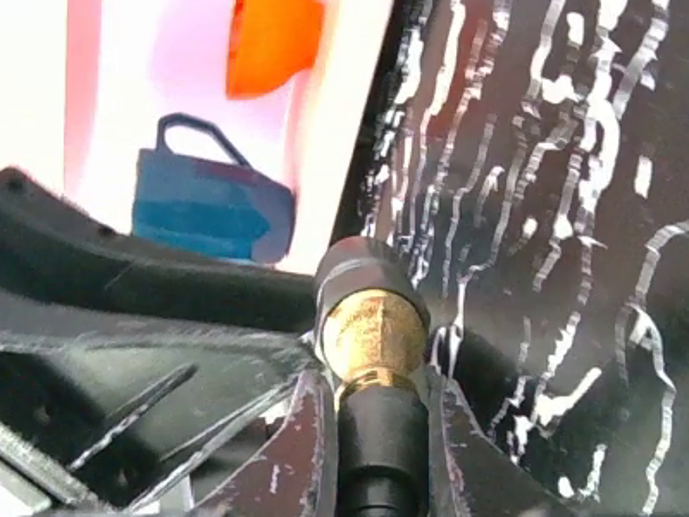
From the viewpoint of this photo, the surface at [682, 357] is 15.9 centimeters away.
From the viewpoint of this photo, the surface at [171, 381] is 19.4 centimeters away.
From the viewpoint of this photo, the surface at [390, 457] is 11.2 centimeters away.
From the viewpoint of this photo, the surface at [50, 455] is 19.6 centimeters away.
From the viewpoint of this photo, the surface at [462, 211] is 29.5 centimeters away.
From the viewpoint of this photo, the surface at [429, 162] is 33.9 centimeters away.
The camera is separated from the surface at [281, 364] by 18.8 centimeters.
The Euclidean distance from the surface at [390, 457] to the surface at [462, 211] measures 19.6 centimeters.
